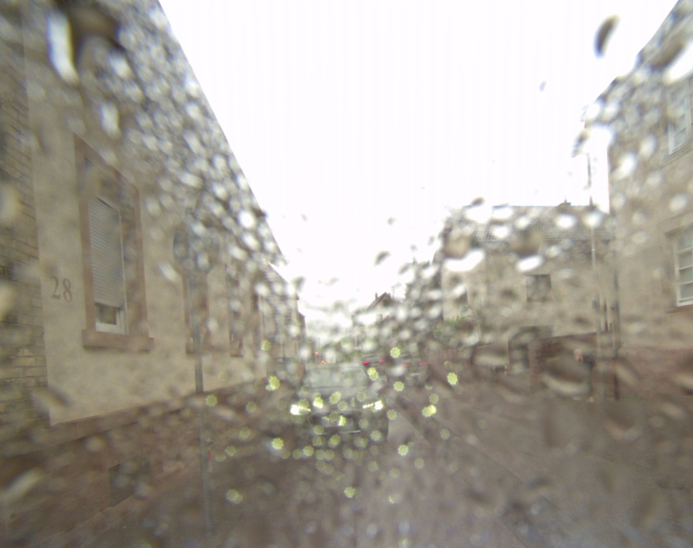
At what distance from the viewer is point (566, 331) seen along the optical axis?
65.2ft

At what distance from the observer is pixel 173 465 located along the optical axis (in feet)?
19.6

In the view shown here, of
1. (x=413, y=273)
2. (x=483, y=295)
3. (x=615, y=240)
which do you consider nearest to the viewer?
(x=615, y=240)

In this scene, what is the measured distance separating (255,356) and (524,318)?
13480 millimetres

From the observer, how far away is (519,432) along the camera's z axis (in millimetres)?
7484

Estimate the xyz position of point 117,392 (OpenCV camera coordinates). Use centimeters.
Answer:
(-249, 134, 493)

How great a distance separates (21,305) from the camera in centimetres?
369

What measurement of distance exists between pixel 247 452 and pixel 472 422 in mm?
4901

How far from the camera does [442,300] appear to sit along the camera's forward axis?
30088 mm

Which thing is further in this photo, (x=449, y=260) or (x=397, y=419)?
(x=449, y=260)

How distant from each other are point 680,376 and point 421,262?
2298 centimetres

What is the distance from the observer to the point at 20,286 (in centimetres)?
375

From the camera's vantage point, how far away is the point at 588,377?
9.33m

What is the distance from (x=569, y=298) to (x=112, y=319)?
20.3 meters

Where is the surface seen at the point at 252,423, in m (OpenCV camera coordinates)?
(-2.40, 3.90, 10.96)

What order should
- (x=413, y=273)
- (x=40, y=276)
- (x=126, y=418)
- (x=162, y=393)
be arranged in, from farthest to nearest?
1. (x=413, y=273)
2. (x=162, y=393)
3. (x=126, y=418)
4. (x=40, y=276)

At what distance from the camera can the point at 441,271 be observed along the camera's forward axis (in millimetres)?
28102

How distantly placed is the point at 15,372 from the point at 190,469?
1.46 meters

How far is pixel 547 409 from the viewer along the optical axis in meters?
9.60

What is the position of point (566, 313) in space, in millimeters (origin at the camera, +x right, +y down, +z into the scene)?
(11005, 1874, 20060)

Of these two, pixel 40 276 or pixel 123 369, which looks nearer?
pixel 40 276

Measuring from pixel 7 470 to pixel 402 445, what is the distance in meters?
5.75

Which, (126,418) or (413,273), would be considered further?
(413,273)
